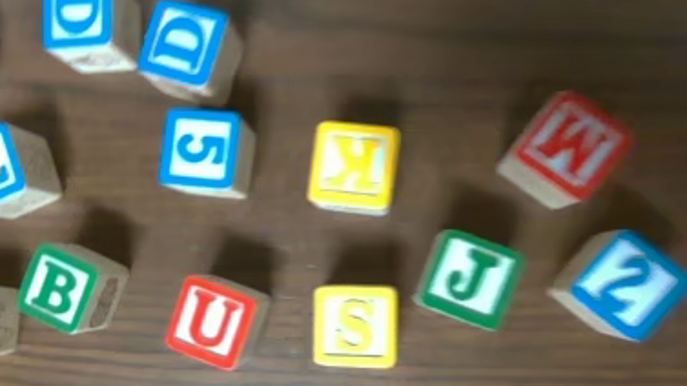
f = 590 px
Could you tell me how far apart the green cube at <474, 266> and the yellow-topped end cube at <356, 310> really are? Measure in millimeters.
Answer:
roughly 46 mm
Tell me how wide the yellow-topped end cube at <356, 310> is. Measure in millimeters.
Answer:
roughly 31 mm
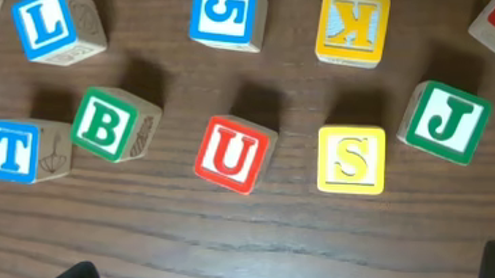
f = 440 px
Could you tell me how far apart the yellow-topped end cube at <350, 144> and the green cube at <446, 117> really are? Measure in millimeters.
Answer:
roughly 44 mm
